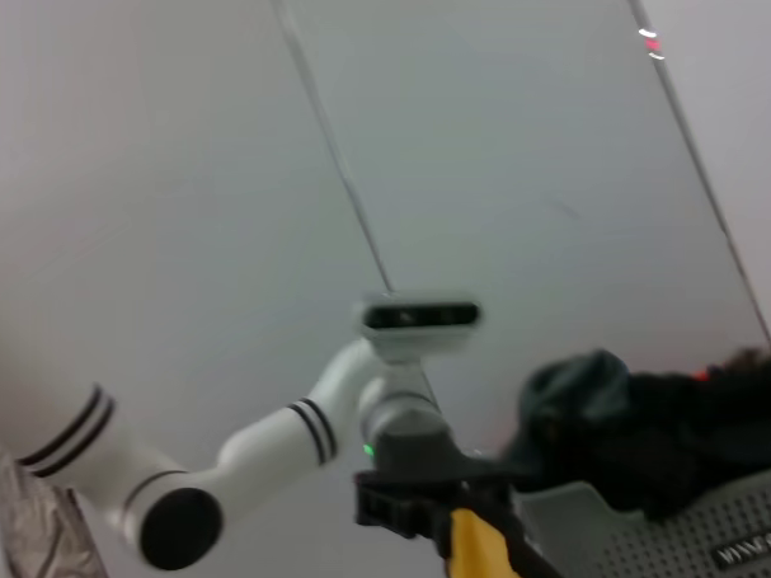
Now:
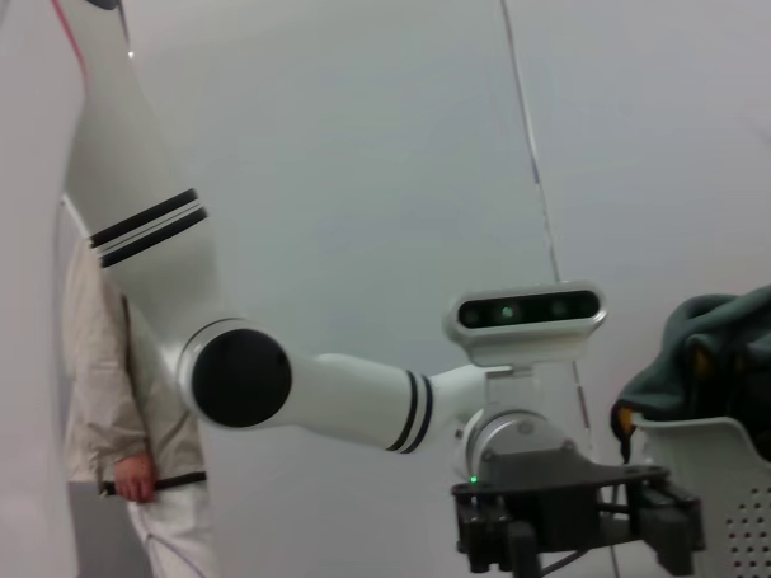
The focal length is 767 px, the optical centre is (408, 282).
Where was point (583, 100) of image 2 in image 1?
[411, 203]
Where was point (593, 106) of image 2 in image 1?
[421, 206]
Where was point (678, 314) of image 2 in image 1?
[526, 388]
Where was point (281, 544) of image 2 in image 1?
out of view
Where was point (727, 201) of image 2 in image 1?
[546, 269]
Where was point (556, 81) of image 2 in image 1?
[385, 190]
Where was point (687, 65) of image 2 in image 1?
[492, 160]
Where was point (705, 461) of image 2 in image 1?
[571, 520]
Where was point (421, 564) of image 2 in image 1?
out of view
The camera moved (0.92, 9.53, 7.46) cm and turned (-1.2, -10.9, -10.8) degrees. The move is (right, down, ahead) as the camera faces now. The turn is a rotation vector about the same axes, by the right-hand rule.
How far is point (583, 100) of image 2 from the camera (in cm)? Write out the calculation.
In image 1: (411, 203)
Lens distortion: small
Corrected for the turn = (411, 203) rotated by (1.2, 10.9, 10.8) degrees = (575, 201)
Disparity in y = 201 − 100 = 101 px
Pixels from centre = 201 − 282 = -81 px
Depth = (focal length × move down − pixels from centre × move ahead) ÷ disparity = (767 × 9.53 − (-81) × 7.46) ÷ 101 = (7309.51 − (-604.26)) ÷ 101 = 7913.77 ÷ 101 = 78.4 cm
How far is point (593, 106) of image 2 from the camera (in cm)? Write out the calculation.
In image 1: (421, 206)
Lens distortion: small
Corrected for the turn = (421, 206) rotated by (1.2, 10.9, 10.8) degrees = (585, 206)
Disparity in y = 206 − 106 = 100 px
Pixels from centre = 206 − 282 = -76 px
Depth = (focal length × move down − pixels from centre × move ahead) ÷ disparity = (767 × 9.53 − (-76) × 7.46) ÷ 100 = (7309.51 − (-566.96)) ÷ 100 = 7876.47 ÷ 100 = 78.8 cm
